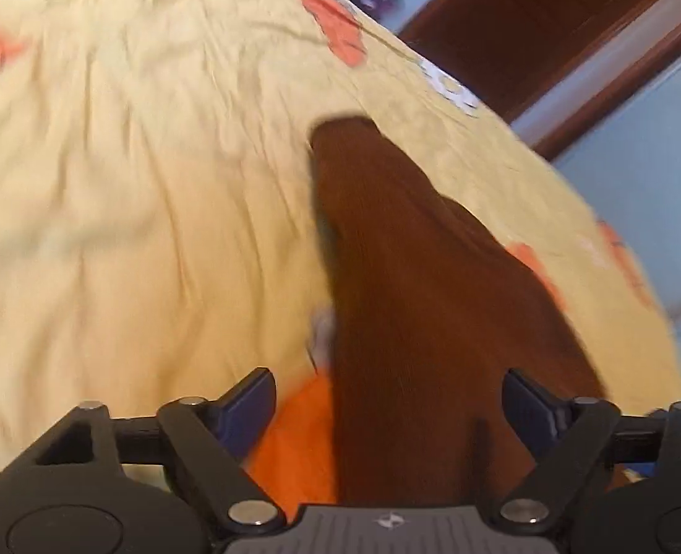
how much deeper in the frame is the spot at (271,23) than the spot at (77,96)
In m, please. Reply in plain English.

Roughly 0.162 m.

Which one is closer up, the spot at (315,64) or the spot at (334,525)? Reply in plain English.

The spot at (334,525), it seems.

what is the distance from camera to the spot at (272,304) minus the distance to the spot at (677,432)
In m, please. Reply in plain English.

The spot at (272,304) is farther by 0.132 m.

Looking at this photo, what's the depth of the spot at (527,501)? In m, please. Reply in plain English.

Somewhere near 0.061 m.

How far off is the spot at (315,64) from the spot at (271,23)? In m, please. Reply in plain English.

It's about 0.054 m.

